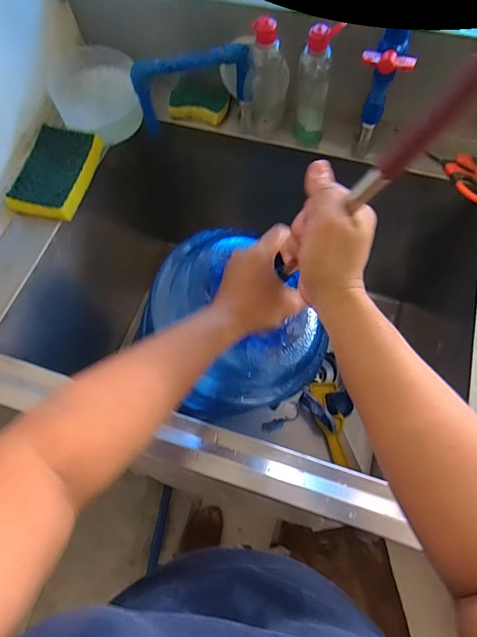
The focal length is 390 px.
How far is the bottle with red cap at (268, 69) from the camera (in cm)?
59.2
